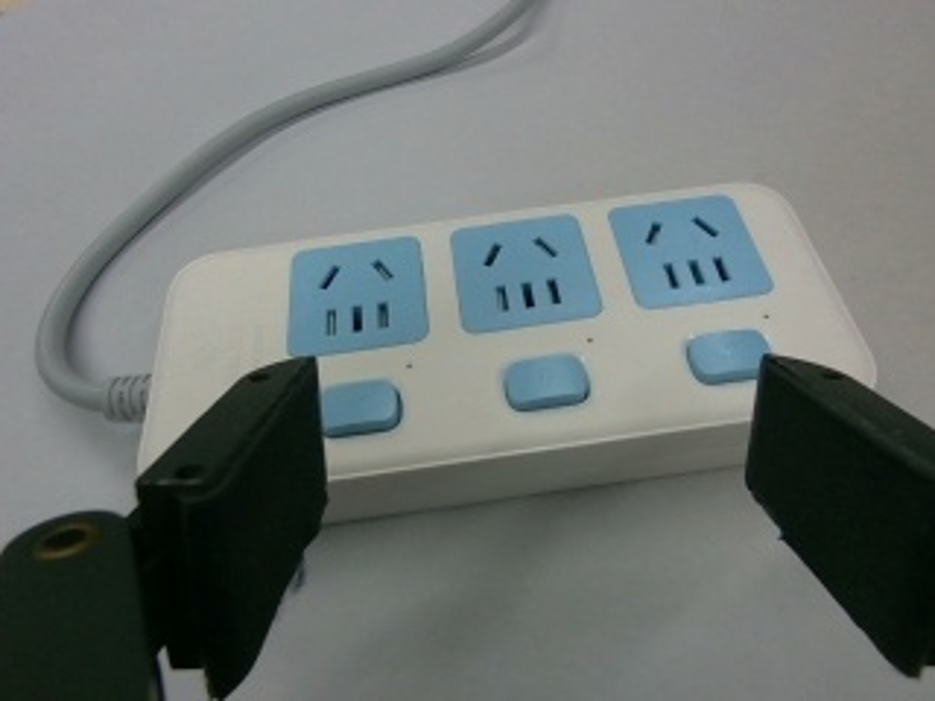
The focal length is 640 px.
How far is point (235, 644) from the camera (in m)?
0.07
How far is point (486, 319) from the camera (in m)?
0.15
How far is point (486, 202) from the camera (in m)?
0.22
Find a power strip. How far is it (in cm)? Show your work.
Location: (512, 343)
Endpoints: (150, 404), (845, 308)
Span in pixels = √((845 - 150)² + (404 - 308)²) = 702 px
Real span ≈ 16.6 cm
Depth = focal length · real span / span in pixels = 640 · 16.6 / 702 = 15.1 cm
